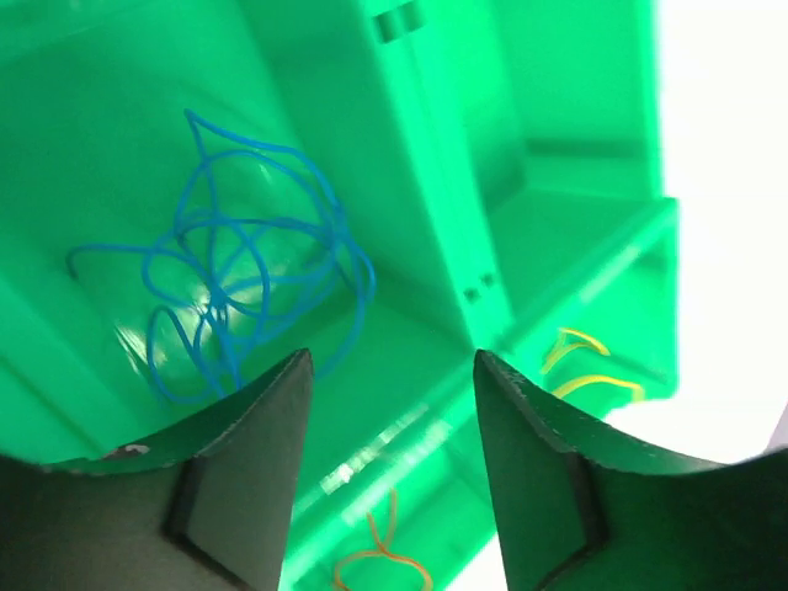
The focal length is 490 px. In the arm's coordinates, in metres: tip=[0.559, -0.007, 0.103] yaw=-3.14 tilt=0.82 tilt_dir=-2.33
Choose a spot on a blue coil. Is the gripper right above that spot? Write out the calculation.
Blue coil: at (234, 309)
Where the gripper would land: (274, 299)
Gap right in the picture ≈ -0.017 m
Gap up in the picture ≈ -0.002 m
Picture right, in the arm's axes = (cos(yaw), sin(yaw)) = (cos(-3.14), sin(-3.14)) = (-1.000, -0.002)
Picture up, in the arm's axes = (-sin(yaw), cos(yaw)) = (0.002, -1.000)
Move = gap right · picture right + gap up · picture up = -0.017 · (-1.000, -0.002) + (-0.002) · (0.002, -1.000) = (0.017, 0.002) m
New position = tip + move = (0.559, -0.007) + (0.017, 0.002) = (0.576, -0.005) m
Length of the move = √(0.017² + 0.002²) = 0.017 m
Lined up (within 0.02 m)? 0.017 < 0.02, so yes
